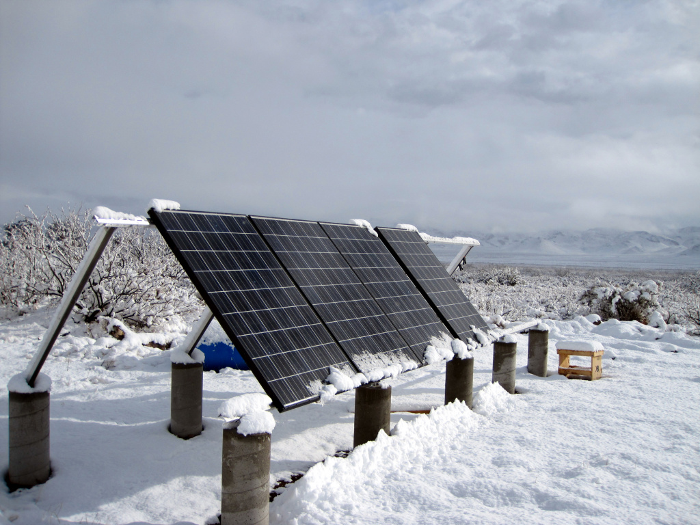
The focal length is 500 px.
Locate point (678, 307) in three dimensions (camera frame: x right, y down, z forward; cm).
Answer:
(1671, 231, 2542)

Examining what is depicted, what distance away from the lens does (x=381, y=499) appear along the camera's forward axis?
16.9 ft

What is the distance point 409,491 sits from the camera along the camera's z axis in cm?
527

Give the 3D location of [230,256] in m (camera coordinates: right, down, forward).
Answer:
(-1.31, -0.07, 5.47)

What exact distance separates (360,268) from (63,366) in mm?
7057

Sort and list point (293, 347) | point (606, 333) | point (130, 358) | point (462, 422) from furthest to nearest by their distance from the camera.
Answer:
point (606, 333)
point (130, 358)
point (462, 422)
point (293, 347)

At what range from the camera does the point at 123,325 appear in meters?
13.0

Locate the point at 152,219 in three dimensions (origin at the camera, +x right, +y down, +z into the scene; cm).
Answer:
(-199, -44, 503)

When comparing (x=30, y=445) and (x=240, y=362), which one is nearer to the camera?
(x=30, y=445)

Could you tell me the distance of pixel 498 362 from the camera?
9289mm

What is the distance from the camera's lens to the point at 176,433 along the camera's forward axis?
6.91 meters

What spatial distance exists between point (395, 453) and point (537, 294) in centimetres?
3209

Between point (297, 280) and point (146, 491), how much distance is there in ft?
9.30

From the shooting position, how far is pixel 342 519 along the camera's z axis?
4.74 meters

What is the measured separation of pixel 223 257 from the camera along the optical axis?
5352 mm

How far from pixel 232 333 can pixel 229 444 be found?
97 centimetres

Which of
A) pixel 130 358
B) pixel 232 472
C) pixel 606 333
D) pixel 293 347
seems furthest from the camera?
pixel 606 333

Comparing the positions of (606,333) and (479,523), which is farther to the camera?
(606,333)

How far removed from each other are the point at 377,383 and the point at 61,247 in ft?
40.8

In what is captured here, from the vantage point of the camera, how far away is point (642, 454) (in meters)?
6.19

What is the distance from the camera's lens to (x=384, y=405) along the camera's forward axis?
20.9 feet

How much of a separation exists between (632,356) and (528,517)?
9877 mm

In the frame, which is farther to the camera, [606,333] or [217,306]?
[606,333]
